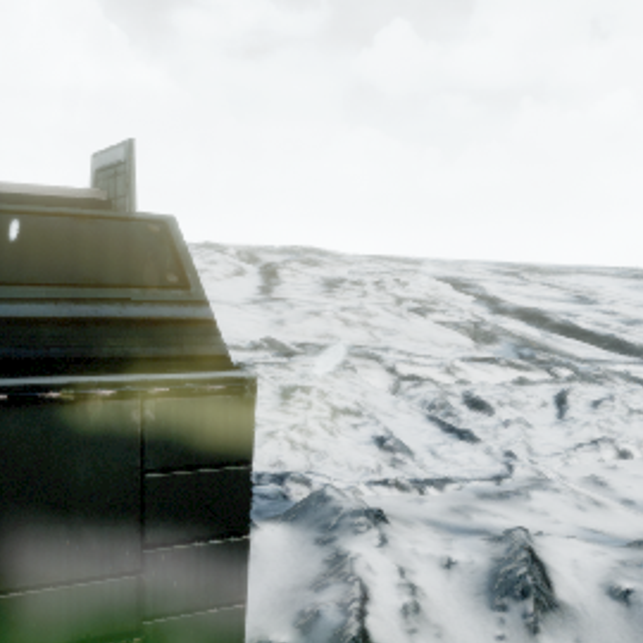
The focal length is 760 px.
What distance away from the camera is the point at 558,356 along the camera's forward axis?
2143 centimetres

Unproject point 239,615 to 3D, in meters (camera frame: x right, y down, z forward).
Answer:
(-0.48, 1.77, 4.35)

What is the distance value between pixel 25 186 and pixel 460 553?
12950 mm

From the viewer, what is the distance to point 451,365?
18.6 m

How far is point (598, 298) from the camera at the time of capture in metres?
33.7

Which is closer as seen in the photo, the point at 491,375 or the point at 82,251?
the point at 82,251

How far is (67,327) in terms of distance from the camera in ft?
13.7

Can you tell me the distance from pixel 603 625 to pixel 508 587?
3.19 ft

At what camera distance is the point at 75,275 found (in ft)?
14.7

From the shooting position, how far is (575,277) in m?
42.4

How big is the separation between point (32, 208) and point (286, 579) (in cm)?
443

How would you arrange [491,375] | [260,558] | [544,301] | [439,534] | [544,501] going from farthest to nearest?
[544,301] → [491,375] → [544,501] → [439,534] → [260,558]

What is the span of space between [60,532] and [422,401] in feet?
40.9

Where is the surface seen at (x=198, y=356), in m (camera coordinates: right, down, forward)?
(-0.73, 0.21, 4.48)

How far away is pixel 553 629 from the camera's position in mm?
7310

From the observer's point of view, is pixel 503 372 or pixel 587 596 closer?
pixel 587 596

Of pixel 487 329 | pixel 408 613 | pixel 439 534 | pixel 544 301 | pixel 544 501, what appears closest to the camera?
pixel 408 613

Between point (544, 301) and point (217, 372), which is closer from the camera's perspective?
point (217, 372)

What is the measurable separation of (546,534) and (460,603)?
1985mm

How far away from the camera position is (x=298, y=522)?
8.30m

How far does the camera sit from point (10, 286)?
13.7ft

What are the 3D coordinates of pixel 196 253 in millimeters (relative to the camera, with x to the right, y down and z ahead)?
(-5247, -2631, 32125)

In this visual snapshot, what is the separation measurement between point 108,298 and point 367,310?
19955 mm
